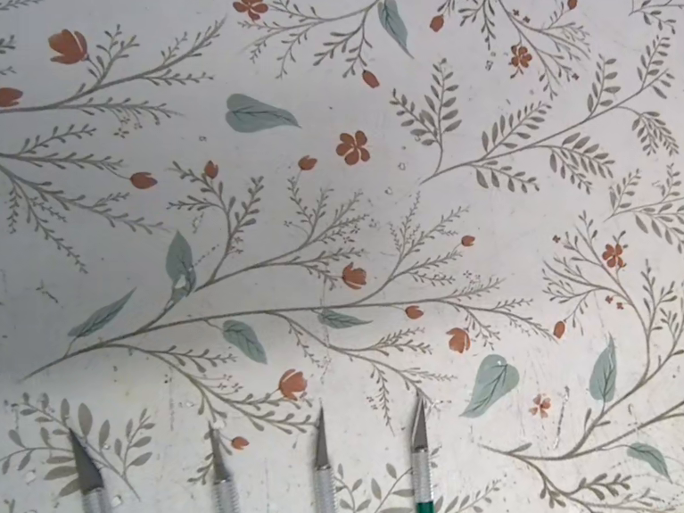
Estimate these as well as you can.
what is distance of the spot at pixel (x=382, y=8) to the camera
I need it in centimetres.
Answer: 32.5
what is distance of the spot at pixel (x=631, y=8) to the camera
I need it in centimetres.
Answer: 34.1
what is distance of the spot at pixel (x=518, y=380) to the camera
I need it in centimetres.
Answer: 27.1
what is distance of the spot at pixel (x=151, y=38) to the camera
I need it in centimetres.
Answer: 30.8
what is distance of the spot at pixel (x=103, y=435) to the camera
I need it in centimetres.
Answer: 25.4
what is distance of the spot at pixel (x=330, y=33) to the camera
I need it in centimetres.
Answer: 31.7
